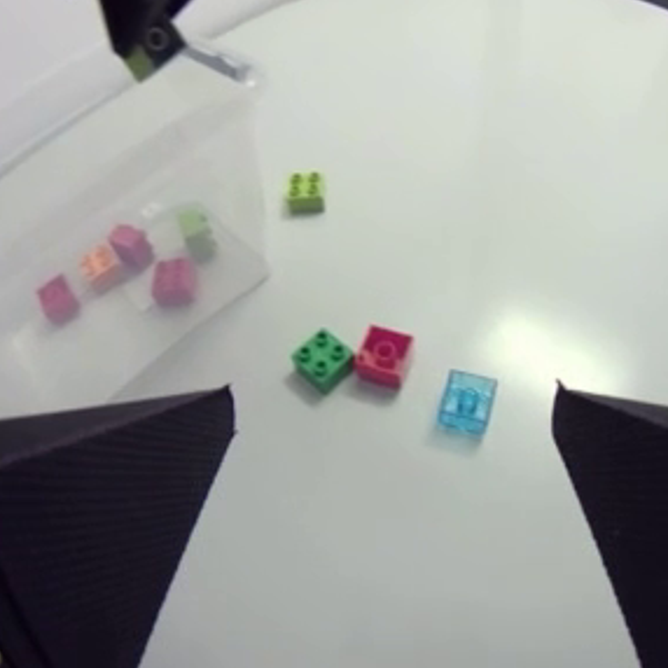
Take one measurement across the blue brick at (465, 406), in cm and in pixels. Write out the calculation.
Physical span ~ 3.8 cm
Endpoints: (460, 432), (472, 375)
Span in the image = sqrt((472 - 460)**2 + (432 - 375)**2) = 58 px
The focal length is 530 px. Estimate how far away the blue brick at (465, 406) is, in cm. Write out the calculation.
Depth = focal length * physical span / span in the image = 530 * 3.8 / 58 = 34.7 cm
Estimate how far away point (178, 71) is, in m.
0.38
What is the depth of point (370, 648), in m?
0.24
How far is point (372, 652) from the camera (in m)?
0.24
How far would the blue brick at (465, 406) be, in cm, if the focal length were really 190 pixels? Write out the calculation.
Depth = focal length * physical span / span in the image = 190 * 3.8 / 58 = 12.4 cm
